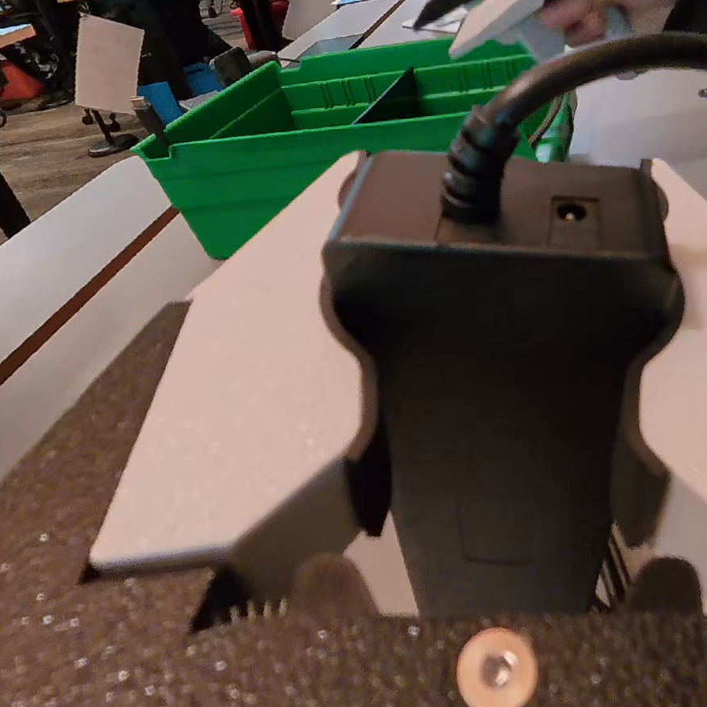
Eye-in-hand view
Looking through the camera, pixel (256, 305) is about 10 centimeters away.
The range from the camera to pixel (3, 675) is 7 centimeters.
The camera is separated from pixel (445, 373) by 10 centimeters.
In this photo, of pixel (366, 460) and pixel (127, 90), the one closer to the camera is pixel (366, 460).
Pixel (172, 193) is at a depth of 51 centimeters.
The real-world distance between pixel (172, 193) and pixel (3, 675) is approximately 48 centimeters.
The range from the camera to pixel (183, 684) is 6 centimeters.
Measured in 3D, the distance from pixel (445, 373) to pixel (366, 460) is 2 centimeters.
